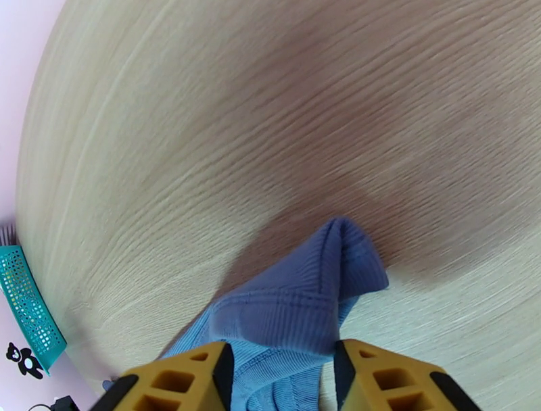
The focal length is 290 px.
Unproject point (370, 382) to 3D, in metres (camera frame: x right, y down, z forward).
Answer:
(0.024, 0.044, 0.061)

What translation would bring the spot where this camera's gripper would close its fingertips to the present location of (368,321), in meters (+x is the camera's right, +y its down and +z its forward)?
(0.036, -0.001, 0.025)

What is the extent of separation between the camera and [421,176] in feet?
0.298

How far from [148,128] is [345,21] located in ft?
0.374

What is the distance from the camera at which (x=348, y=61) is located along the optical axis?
0.090m

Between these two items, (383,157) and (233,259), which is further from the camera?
(233,259)

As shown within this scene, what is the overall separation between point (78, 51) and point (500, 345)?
0.345 meters

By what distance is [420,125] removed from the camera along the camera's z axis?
86mm

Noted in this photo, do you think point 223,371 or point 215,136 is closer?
point 223,371

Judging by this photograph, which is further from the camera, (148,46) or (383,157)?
(148,46)

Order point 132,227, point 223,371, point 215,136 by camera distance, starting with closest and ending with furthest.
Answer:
point 223,371 → point 215,136 → point 132,227

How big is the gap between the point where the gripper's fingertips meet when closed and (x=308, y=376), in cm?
6.4

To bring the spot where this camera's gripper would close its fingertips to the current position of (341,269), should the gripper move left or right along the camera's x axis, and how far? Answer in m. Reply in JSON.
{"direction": "right", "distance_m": 0.021}

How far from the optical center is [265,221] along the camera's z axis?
12.3cm

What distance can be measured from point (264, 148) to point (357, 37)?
0.058m

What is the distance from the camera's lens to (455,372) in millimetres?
102

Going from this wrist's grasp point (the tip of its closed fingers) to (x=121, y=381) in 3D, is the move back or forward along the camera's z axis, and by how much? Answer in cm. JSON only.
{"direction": "back", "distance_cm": 3.4}

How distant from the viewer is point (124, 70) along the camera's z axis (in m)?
0.138

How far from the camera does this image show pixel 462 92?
0.076 meters

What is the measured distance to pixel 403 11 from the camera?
0.075m

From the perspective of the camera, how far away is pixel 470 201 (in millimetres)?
85

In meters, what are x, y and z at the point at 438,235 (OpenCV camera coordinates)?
(0.058, 0.009, 0.093)

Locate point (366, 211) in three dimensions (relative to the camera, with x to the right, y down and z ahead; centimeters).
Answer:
(3.2, 0.0, 10.3)

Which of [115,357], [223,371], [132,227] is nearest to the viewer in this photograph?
[223,371]

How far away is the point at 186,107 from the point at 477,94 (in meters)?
0.124

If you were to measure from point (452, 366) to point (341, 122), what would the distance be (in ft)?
0.406

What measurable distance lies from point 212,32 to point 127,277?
7.07 inches
